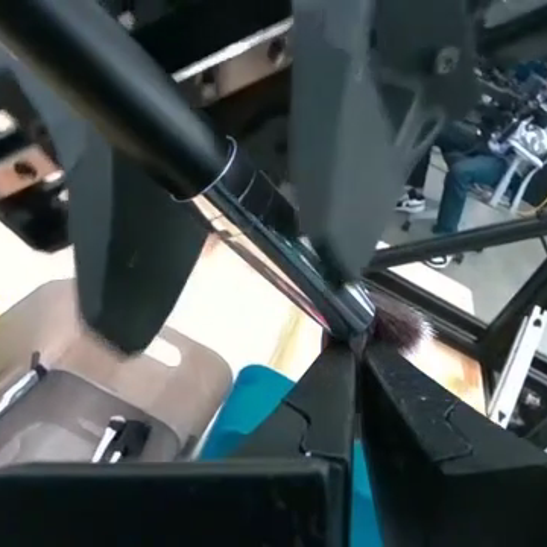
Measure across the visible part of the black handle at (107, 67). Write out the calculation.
Physical size ≈ 1.1 cm
Edges: (73, 106), (132, 40)
Apparent size = sqrt((132 - 73)^2 + (106 - 40)^2) = 89 px
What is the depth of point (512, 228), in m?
0.551
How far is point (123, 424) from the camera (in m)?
0.342
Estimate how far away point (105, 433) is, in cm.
33.1
